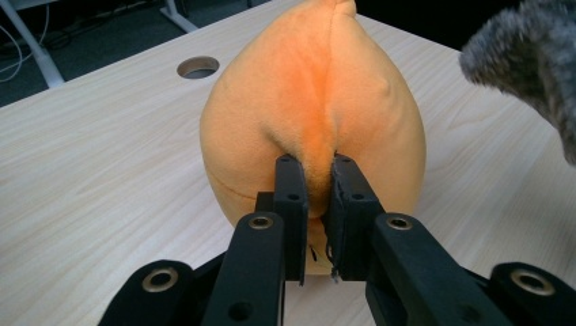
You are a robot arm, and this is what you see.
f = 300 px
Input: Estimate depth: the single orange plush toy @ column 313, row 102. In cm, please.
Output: 10.0 centimeters
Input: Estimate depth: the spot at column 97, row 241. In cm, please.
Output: 20.6 centimeters
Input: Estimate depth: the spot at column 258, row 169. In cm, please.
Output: 10.8 centimeters
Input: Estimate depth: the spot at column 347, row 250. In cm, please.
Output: 7.8 centimeters
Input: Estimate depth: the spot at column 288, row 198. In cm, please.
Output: 7.8 centimeters
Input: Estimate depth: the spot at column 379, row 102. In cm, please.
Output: 10.6 centimeters
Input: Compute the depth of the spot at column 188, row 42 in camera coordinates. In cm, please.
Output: 39.1 centimeters
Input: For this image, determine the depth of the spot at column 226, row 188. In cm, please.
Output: 12.1 centimeters
